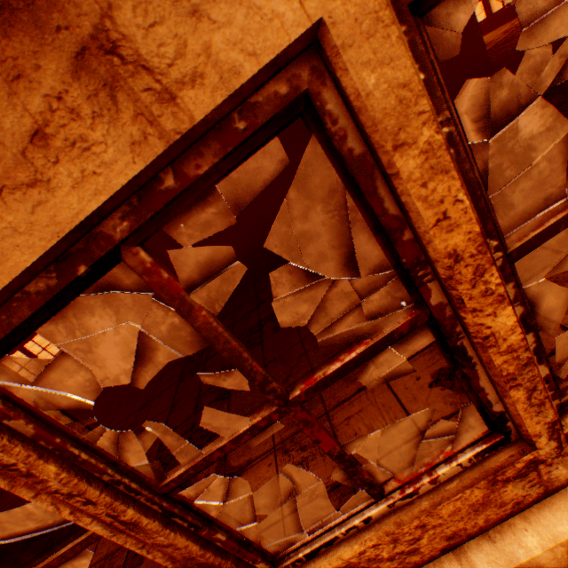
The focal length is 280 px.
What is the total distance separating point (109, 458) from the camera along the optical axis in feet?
3.09

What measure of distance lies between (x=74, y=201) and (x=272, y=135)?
1.47 ft

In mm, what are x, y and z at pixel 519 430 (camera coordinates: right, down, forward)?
(905, 564, 1091)

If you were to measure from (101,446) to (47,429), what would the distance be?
0.17 m

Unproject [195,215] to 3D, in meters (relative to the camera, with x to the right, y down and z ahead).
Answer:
(-2.43, -1.89, 7.80)

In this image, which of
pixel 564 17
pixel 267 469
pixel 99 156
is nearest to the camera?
pixel 99 156

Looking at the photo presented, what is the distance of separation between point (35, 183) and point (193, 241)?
7846 millimetres

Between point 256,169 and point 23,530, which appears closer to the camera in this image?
point 23,530

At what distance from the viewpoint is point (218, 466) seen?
2688mm

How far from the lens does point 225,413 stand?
3246 mm

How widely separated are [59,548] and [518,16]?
58.1ft

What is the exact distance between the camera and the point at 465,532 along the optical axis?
1.27 m

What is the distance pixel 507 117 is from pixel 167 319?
8.91 metres

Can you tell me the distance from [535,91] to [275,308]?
5602 mm

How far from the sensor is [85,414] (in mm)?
6305

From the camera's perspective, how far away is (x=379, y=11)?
53cm

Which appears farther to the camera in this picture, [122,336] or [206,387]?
[122,336]

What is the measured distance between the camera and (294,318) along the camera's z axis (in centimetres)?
393

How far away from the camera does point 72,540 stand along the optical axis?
108cm

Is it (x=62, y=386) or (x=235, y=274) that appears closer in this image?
(x=235, y=274)

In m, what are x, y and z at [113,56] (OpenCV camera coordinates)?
(-0.30, -0.40, 0.50)

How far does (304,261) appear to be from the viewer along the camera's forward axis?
5.27 m

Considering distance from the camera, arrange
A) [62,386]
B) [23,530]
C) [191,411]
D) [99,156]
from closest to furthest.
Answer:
[99,156] < [191,411] < [23,530] < [62,386]
